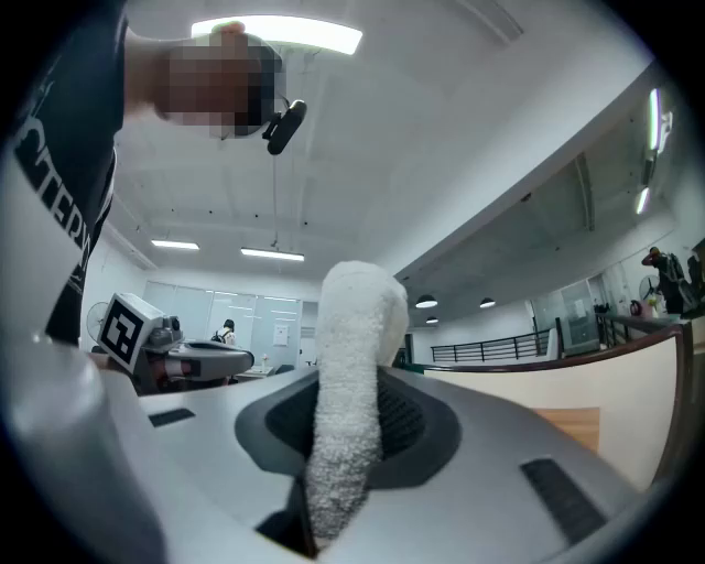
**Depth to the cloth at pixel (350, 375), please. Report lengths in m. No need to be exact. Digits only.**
0.09

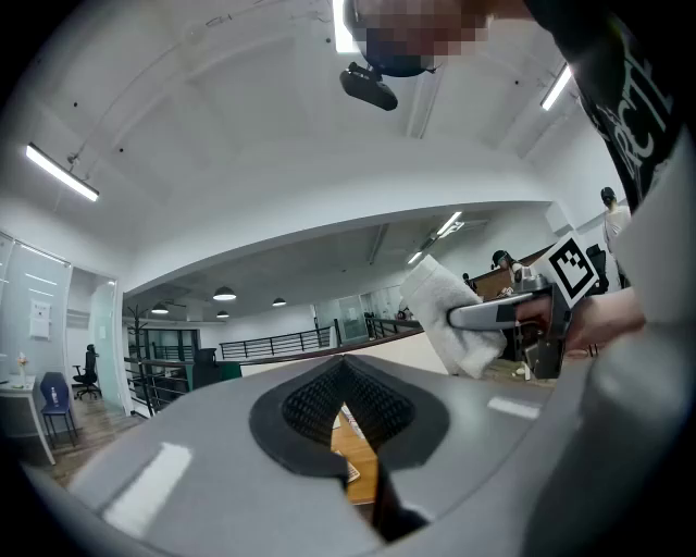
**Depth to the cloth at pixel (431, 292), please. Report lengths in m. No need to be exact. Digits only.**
0.22

